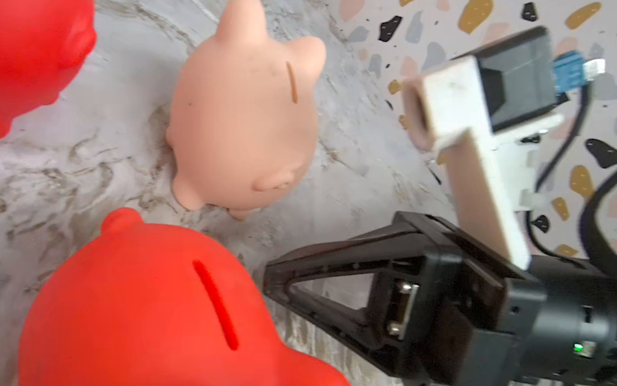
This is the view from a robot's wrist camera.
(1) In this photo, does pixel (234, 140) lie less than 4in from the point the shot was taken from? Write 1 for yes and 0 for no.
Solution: 0
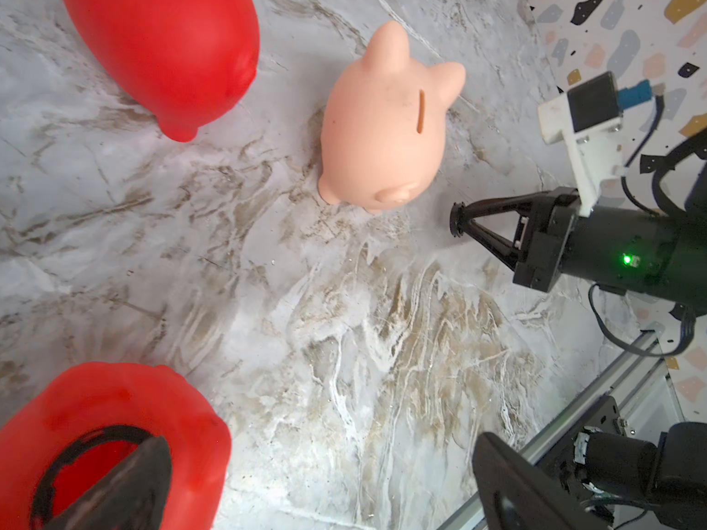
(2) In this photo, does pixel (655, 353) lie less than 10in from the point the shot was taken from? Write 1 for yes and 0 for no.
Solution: 0
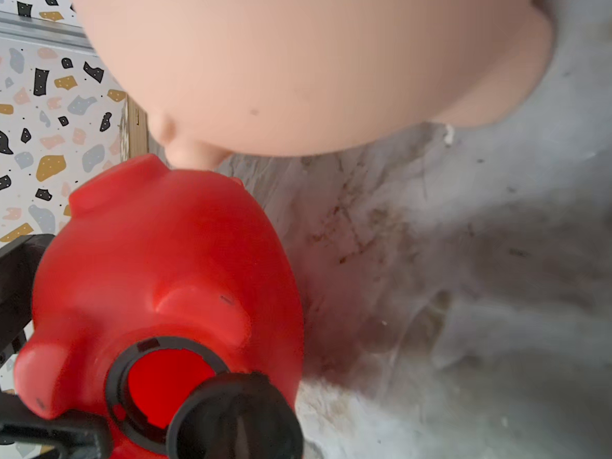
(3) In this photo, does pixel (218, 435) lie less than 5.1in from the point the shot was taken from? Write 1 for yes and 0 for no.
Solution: 1
